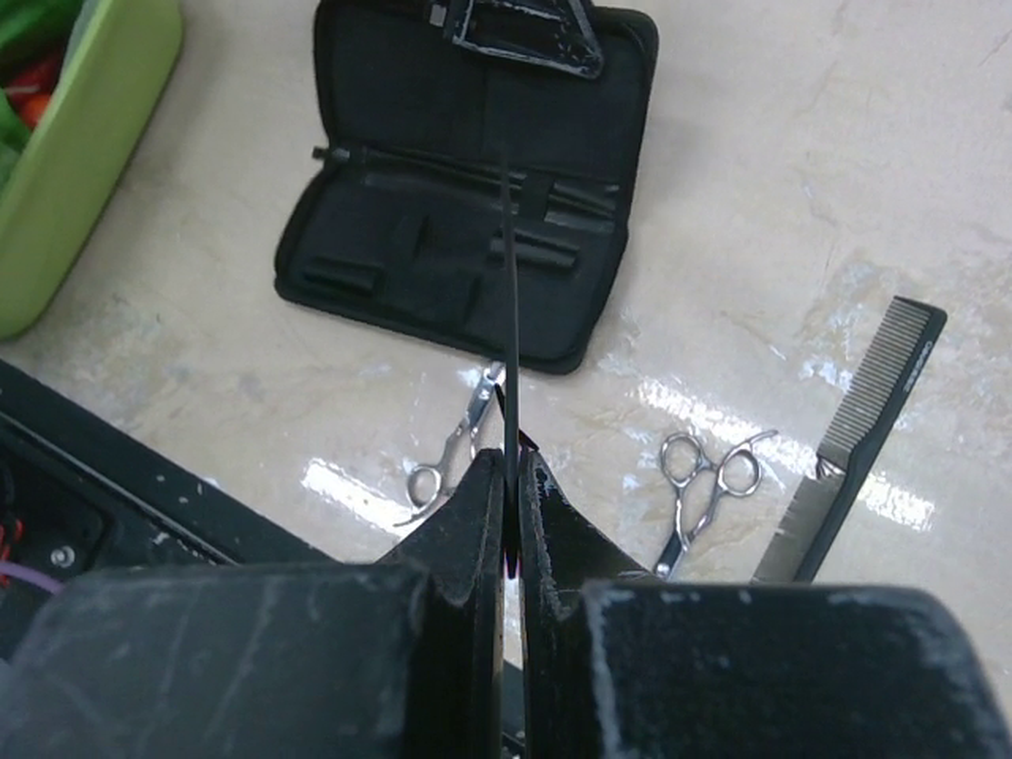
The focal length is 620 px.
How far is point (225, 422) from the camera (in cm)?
42.1
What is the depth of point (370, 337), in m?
0.408
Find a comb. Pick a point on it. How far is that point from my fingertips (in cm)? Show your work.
Where the fingertips would meet: at (512, 464), depth ≈ 14.9 cm
Comb: at (891, 370), depth ≈ 33.8 cm
Ahead = object depth − fingertip depth = 33.8 − 14.9 = 18.9 cm
Right of the fingertips ≈ 20.5 cm
Down from the fingertips ≈ -2.8 cm
Total distance = √(ahead² + right² + down²) = √(18.9² + 20.5² + (-2.8)²) = 28.0 cm
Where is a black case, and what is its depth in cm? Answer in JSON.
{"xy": [391, 244], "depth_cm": 40.5}
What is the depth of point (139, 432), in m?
0.435
